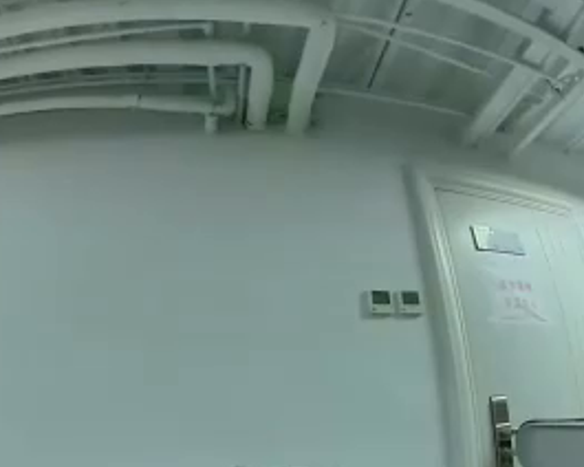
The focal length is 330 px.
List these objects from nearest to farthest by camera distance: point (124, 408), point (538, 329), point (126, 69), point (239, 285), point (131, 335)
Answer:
point (124, 408)
point (131, 335)
point (239, 285)
point (538, 329)
point (126, 69)

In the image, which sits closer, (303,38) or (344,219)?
(344,219)

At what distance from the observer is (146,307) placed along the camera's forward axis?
998 millimetres

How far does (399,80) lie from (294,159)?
86.0 cm

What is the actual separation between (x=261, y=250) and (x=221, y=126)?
0.66 metres

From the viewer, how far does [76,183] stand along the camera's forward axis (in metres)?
1.22

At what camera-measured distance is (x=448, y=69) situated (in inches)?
68.33

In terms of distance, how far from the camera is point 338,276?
1.18 m

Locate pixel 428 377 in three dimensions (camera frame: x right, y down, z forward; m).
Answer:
(0.483, 0.486, 1.036)

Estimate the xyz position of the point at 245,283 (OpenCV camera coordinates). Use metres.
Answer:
(-0.156, 0.164, 1.104)

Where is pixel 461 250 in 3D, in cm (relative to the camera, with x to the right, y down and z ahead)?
(74.1, 5.1, 138.4)

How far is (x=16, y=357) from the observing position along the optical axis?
83.7 centimetres

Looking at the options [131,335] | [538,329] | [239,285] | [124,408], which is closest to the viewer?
[124,408]

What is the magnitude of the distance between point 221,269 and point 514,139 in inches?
78.05

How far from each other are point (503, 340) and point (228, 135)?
1457 millimetres

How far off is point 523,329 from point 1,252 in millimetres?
2131

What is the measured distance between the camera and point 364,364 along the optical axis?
3.344ft

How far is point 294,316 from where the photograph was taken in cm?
106.8

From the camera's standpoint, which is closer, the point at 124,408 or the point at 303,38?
the point at 124,408

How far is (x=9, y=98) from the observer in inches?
48.70

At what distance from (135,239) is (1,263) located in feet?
1.74

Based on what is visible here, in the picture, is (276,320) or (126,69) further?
(126,69)

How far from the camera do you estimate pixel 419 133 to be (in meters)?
1.77
